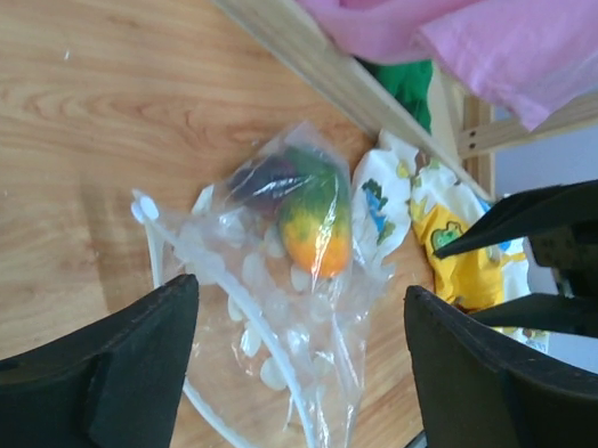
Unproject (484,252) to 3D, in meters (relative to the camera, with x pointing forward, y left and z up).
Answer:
(0.600, -0.251, -0.039)

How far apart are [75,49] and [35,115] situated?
59 millimetres

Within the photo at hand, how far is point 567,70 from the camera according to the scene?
304 mm

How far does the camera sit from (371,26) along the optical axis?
0.381m

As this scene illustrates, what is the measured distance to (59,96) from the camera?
29.2 centimetres

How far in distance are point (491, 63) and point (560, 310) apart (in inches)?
6.93

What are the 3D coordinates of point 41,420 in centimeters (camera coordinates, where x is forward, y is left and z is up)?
(6.1, 3.6, -2.7)

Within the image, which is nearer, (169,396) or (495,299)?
(169,396)

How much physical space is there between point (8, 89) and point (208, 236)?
0.530 feet

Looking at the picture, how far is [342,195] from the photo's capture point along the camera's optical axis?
392 mm

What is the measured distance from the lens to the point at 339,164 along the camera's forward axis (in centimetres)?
39.9

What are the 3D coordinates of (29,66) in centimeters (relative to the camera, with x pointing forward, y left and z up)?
(28.1, 17.0, 9.9)

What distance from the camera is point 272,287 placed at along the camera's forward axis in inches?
15.58

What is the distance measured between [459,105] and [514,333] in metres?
0.388

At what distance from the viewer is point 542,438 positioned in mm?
62

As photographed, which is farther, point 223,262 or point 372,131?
point 372,131

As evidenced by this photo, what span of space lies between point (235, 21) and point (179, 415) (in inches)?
13.51

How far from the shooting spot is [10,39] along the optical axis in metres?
0.276

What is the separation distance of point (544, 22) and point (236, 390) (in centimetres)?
34.4

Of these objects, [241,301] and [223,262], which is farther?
[223,262]

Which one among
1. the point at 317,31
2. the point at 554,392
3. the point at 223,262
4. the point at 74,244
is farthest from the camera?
the point at 317,31

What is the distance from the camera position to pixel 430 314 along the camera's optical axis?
11.6 cm

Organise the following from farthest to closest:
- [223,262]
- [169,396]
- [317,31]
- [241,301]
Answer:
[317,31] → [223,262] → [241,301] → [169,396]
